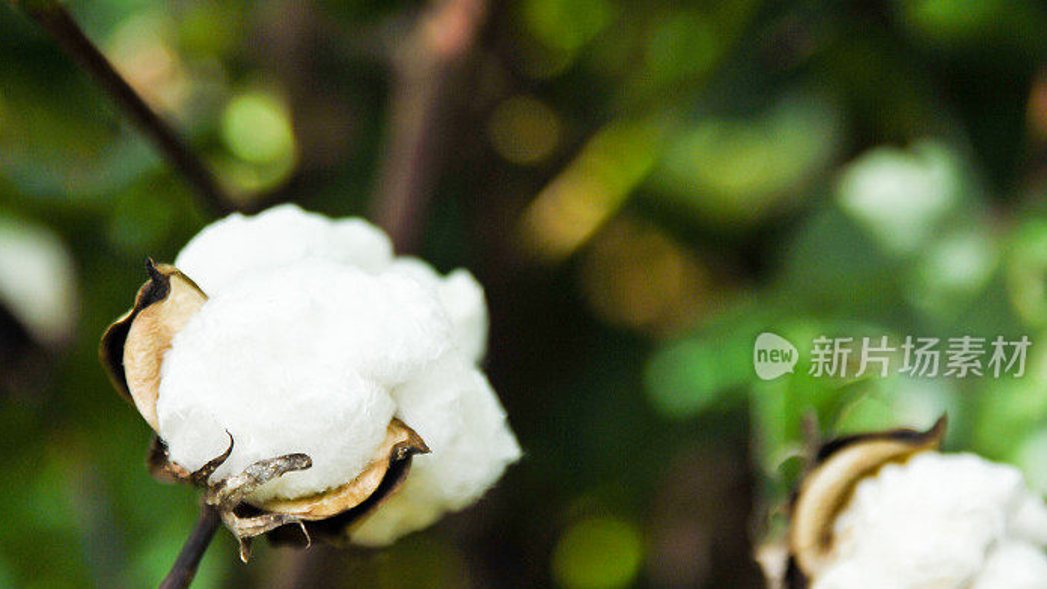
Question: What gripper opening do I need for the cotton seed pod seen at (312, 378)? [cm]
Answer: 5.3cm.

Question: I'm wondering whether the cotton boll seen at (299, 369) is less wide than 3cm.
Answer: No.

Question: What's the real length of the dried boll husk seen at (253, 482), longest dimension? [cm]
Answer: 4.7cm.

